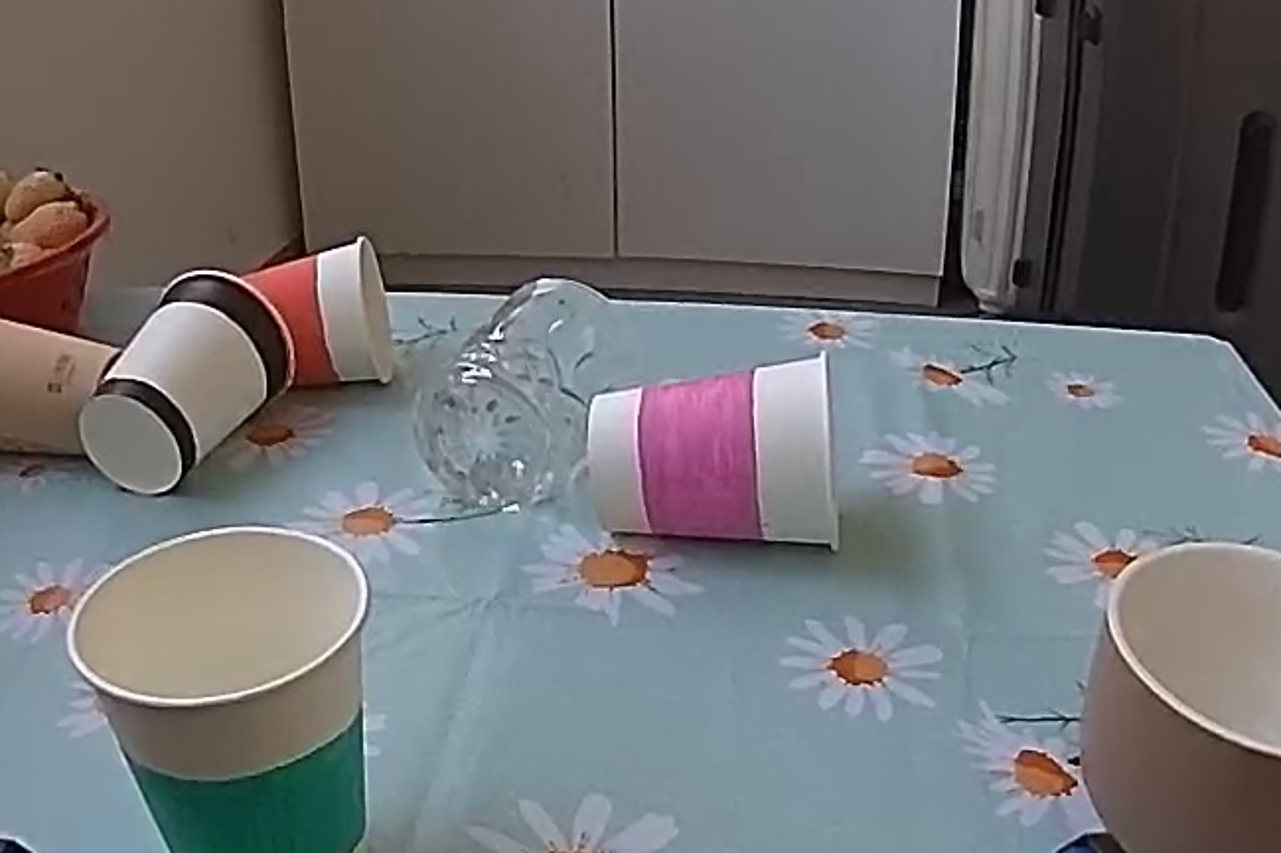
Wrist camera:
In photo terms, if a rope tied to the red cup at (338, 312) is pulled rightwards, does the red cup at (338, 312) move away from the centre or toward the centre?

Toward the centre

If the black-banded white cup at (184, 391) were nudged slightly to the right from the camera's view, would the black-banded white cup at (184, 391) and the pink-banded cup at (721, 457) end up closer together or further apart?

Closer together

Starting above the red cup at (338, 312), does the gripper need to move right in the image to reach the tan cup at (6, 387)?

No

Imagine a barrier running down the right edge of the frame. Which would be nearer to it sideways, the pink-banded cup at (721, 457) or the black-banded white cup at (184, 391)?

The pink-banded cup

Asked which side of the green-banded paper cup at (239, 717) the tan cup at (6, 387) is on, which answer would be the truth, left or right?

Left

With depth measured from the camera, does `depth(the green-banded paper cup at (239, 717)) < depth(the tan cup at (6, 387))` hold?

Yes

